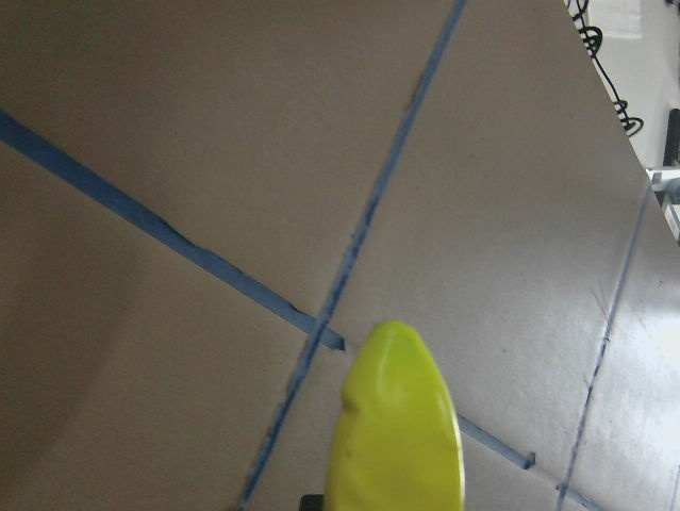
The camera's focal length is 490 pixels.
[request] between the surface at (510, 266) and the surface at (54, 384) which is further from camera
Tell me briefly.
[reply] The surface at (510, 266) is further away.
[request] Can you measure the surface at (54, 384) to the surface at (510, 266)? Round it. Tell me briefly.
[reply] Around 14 in.
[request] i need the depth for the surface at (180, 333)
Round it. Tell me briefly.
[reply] Roughly 10 in from the viewpoint.
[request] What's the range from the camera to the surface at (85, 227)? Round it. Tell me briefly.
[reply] About 9 in.
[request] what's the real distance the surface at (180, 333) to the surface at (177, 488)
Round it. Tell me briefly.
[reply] Looks like 3 in.
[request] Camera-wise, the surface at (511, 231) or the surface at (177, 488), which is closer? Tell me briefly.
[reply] The surface at (177, 488) is closer to the camera.
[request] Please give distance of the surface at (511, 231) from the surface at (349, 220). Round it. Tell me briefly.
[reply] I'd say 8 in.
